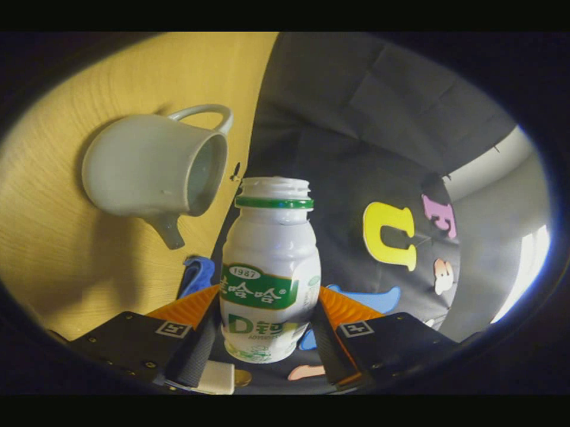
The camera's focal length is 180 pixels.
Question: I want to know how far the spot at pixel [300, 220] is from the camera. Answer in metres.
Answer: About 0.091 m.

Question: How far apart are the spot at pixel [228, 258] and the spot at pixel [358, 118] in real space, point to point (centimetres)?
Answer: About 75.3 cm.

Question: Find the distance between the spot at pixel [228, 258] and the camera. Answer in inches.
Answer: About 3.4 in.

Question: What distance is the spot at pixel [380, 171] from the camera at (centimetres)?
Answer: About 60.4 cm.

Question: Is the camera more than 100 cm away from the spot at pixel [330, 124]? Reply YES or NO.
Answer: NO.

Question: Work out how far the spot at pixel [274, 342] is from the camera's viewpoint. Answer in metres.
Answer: About 0.086 m.

